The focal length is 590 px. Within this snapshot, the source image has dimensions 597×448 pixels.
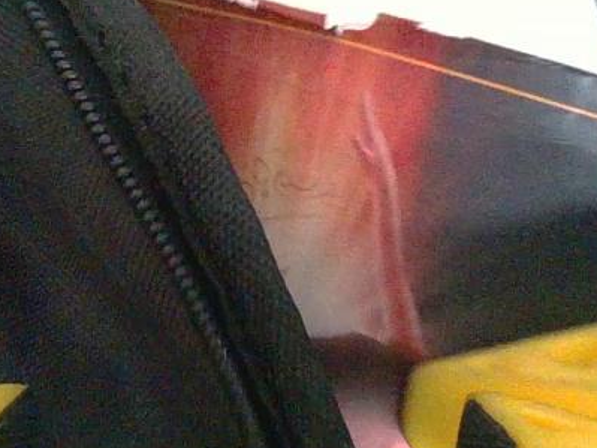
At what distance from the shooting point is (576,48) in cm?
49.3

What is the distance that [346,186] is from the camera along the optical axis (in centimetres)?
10.6

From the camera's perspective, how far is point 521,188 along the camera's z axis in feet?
0.354

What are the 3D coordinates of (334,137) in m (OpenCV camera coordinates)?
(0.006, -0.015, 0.105)

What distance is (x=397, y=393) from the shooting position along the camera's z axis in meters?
0.115

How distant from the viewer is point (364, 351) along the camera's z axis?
0.370 feet

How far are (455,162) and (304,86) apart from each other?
0.030m

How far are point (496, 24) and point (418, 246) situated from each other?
0.402 meters

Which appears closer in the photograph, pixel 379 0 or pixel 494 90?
pixel 494 90

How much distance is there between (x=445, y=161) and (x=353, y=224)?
0.77 inches

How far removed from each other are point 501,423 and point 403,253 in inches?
1.37

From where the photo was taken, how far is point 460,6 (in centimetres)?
44.2

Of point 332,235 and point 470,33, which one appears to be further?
point 470,33

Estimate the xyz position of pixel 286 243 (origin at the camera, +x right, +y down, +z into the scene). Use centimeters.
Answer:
(-0.2, 0.3, 10.7)

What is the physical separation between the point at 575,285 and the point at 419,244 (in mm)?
31

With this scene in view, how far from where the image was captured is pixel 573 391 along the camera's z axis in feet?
0.305

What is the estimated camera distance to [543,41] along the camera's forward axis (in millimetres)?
478

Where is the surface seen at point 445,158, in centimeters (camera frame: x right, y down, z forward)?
(2.6, -1.2, 10.7)

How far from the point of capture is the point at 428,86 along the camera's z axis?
0.105m

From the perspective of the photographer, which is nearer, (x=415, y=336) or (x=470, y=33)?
(x=415, y=336)
